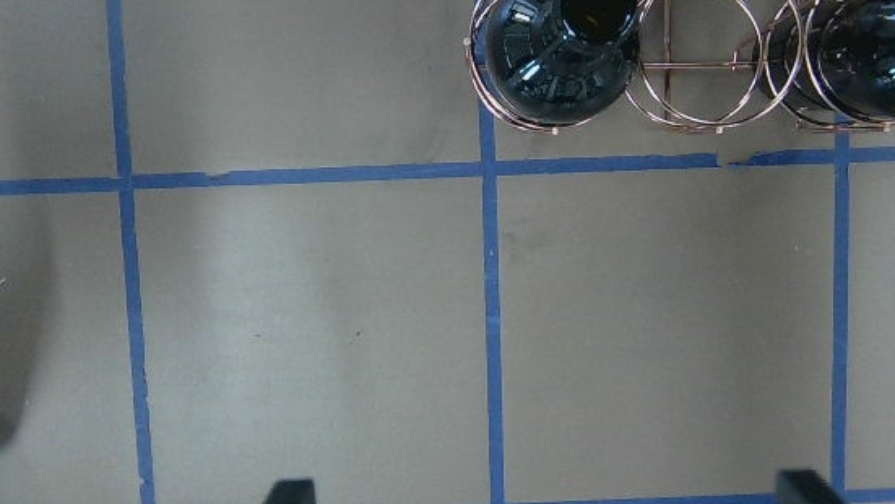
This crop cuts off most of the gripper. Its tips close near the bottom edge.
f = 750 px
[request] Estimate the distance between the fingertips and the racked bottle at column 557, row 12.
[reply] About 0.155 m
